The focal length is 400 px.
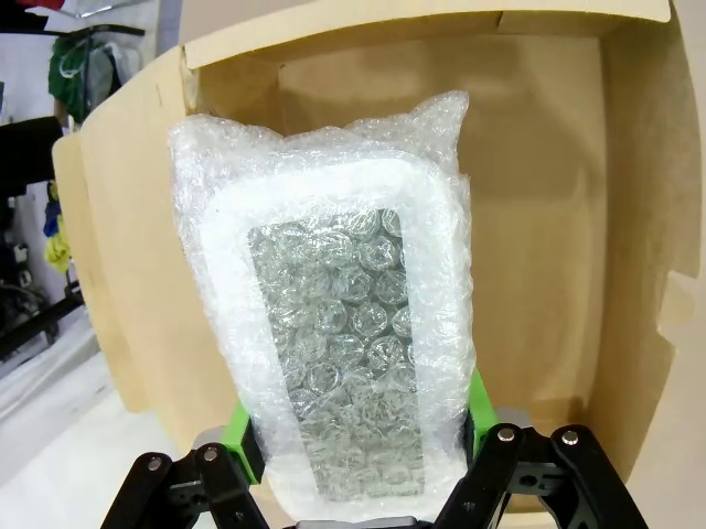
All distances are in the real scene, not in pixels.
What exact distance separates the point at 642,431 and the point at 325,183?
0.174 m

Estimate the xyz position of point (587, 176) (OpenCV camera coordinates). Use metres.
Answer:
(0.124, -0.050, 0.186)

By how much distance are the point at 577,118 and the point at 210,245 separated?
187 mm

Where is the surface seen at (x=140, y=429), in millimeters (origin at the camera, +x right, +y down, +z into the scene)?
(-833, 613, 1316)

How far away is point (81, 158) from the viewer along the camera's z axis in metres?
0.237

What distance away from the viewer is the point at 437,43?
0.592ft

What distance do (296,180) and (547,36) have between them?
0.545 feet

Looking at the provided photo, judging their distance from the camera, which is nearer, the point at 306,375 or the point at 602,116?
the point at 306,375

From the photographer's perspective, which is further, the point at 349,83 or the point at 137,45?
the point at 137,45

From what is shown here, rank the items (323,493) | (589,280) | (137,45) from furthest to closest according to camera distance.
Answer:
(137,45), (589,280), (323,493)

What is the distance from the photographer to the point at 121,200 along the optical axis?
193 mm

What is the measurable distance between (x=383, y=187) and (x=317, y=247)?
0.071 ft

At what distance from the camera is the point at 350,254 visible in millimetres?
97

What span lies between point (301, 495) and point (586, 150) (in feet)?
0.684

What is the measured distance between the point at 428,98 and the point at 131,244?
17.8cm

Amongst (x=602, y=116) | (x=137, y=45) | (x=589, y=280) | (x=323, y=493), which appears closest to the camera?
(x=323, y=493)

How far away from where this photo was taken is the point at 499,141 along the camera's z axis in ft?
0.628

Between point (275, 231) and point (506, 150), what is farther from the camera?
point (506, 150)

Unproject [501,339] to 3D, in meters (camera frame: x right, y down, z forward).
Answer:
(0.087, 0.041, 0.228)

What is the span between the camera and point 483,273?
217mm

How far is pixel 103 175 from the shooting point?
0.681 ft

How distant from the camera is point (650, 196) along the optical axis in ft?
0.455

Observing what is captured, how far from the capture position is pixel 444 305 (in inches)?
3.97
